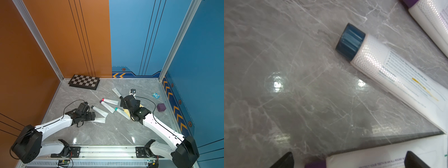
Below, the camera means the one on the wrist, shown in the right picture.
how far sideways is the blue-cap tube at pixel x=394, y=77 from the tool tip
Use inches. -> right by 1.6
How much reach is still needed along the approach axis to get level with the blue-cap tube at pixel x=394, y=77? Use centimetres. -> 4.1
